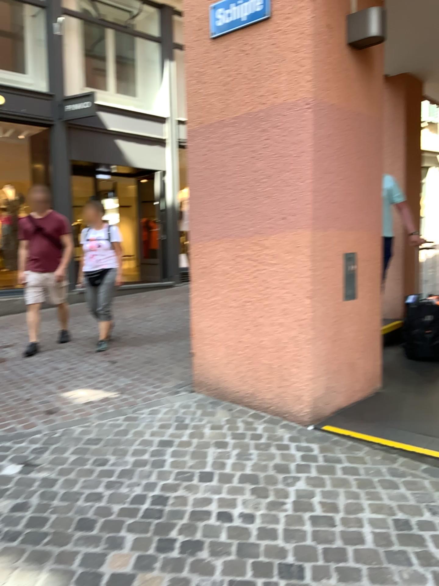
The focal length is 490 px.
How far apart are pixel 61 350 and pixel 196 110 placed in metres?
2.87

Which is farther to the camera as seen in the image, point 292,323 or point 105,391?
point 105,391

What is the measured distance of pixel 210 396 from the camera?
341cm

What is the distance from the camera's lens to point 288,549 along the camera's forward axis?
188 cm

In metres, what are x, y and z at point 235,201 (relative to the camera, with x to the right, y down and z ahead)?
(0.10, -0.57, 3.12)

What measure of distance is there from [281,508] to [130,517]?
652 millimetres

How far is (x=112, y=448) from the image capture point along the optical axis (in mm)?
2693

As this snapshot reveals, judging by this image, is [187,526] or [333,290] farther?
[333,290]

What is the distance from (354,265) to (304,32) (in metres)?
1.44

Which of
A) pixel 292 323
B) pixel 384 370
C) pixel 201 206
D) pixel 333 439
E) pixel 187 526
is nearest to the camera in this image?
pixel 187 526

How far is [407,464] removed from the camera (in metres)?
2.47

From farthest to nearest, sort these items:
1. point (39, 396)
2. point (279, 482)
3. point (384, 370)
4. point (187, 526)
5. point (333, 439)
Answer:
1. point (384, 370)
2. point (39, 396)
3. point (333, 439)
4. point (279, 482)
5. point (187, 526)

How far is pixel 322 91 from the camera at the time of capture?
2.87 m

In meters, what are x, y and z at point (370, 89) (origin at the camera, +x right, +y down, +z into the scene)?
(1.00, -1.35, 3.28)

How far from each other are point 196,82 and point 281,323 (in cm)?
166

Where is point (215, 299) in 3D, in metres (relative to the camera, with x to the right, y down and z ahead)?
(-0.04, 0.06, 3.31)

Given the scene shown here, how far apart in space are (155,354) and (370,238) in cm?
225

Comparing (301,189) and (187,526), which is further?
(301,189)

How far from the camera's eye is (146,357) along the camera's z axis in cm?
451

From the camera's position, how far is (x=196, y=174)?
328cm

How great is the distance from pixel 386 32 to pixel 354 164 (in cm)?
109

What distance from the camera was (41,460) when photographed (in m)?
2.59

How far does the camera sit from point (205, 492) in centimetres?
227
